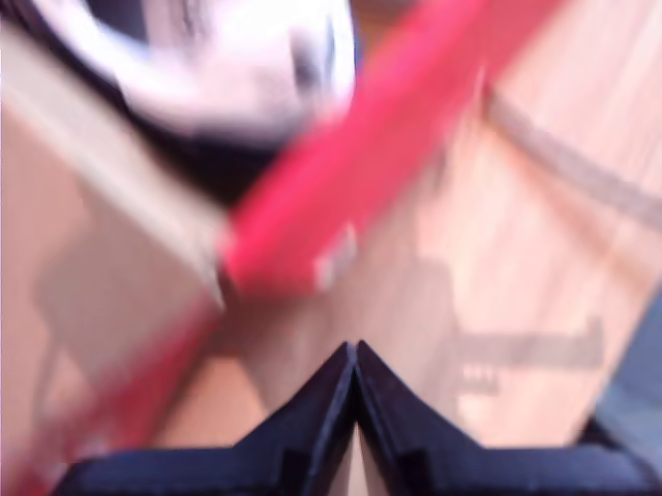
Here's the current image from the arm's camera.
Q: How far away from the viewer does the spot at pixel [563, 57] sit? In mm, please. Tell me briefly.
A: The spot at pixel [563, 57] sits about 196 mm away.
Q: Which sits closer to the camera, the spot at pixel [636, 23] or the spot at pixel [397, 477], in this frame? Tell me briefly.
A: The spot at pixel [397, 477] is the nearer one.
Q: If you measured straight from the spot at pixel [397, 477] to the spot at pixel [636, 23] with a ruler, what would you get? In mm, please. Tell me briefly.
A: The distance is about 211 mm.
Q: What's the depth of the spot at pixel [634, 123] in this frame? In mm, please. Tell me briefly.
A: I'd estimate 189 mm.
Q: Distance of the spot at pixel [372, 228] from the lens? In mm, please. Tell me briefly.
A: Approximately 201 mm.
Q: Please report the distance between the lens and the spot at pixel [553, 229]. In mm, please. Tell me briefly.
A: 189 mm from the camera.
